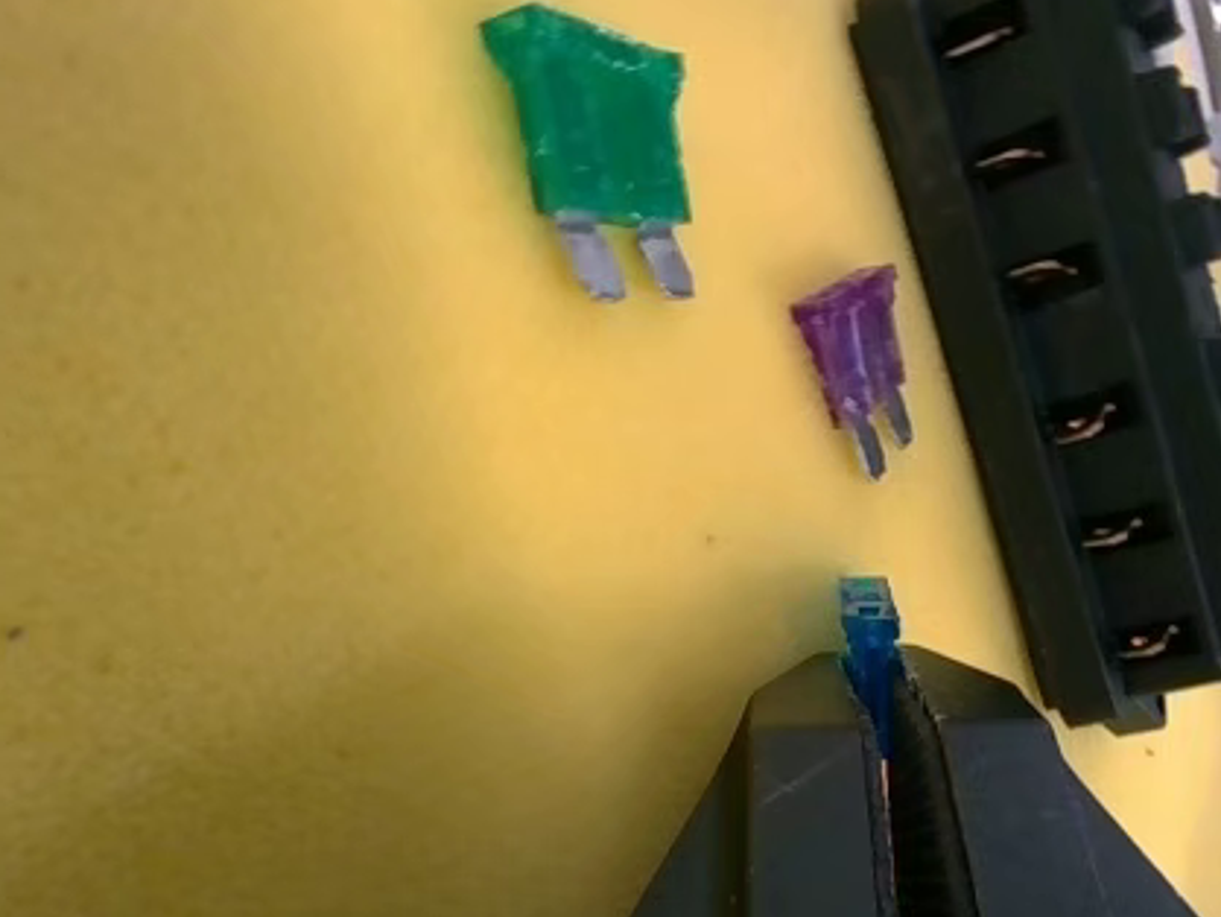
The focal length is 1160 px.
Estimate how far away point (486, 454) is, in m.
0.081
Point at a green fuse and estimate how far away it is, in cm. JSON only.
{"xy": [594, 91], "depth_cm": 9.0}
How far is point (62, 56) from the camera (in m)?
0.060
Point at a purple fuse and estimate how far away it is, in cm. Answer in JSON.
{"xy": [848, 322], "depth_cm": 12.1}
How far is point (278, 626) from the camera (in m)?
0.064
